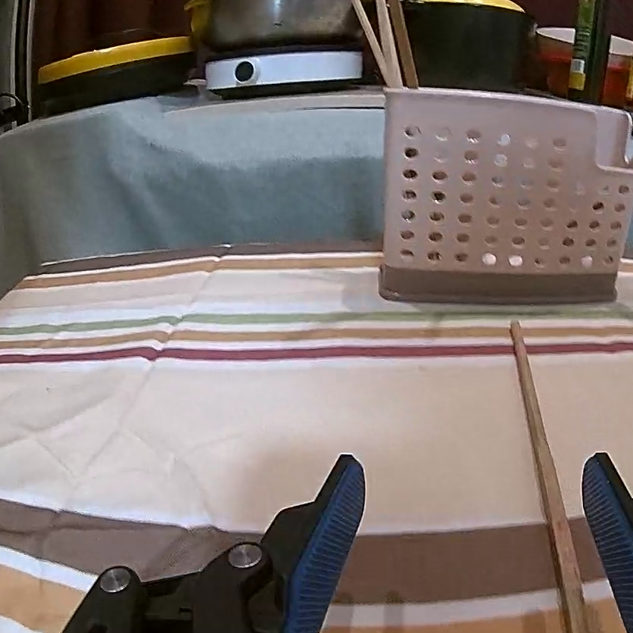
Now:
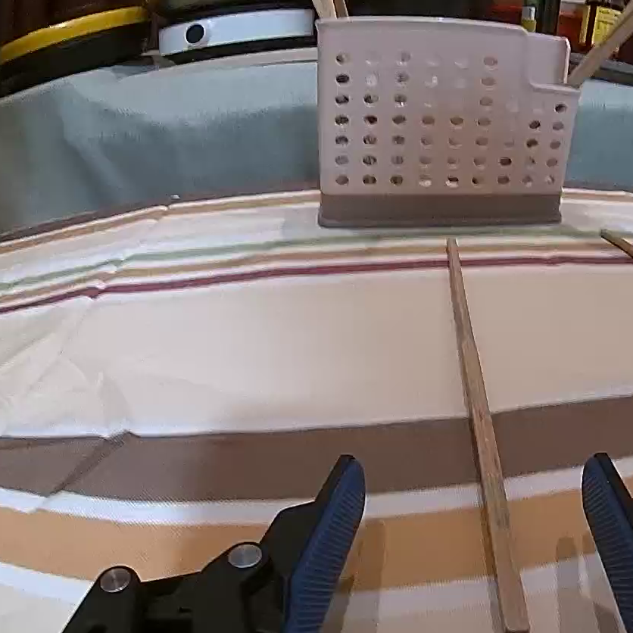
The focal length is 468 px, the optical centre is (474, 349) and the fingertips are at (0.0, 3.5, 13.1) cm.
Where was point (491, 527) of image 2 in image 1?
[571, 630]
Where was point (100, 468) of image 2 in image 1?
[184, 560]
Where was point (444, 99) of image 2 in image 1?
[513, 179]
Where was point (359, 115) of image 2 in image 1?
[426, 191]
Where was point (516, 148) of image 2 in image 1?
[578, 229]
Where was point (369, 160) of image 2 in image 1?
[435, 236]
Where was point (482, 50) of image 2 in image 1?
[552, 130]
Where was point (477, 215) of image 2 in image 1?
[536, 293]
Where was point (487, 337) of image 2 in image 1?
[558, 439]
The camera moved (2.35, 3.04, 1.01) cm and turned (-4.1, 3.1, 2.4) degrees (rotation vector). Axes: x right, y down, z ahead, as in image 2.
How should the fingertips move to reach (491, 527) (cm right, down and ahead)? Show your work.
In image 1: (571, 630)
Lens distortion: too large to triangulate
Depth by eye ≈ 13.0 cm
Right of the camera ≈ 0.5 cm
Down from the camera ≈ 5.2 cm
From the fingertips = (right, down, depth) - fingertips = (0.5, 5.2, 13.0) - (0.0, 3.5, 13.1) = (0.5, 1.7, -0.1) cm
Between the fingers? maybe
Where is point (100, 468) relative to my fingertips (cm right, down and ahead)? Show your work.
In image 1: (184, 560)
Lens distortion: too large to triangulate
Depth by eye ≈ 12.7 cm
Right of the camera ≈ -13.8 cm
Down from the camera ≈ 4.4 cm
From the fingertips = (right, down, depth) - fingertips = (-13.8, 4.4, 12.7) - (0.0, 3.5, 13.1) = (-13.8, 0.9, -0.4) cm
Between the fingers? no
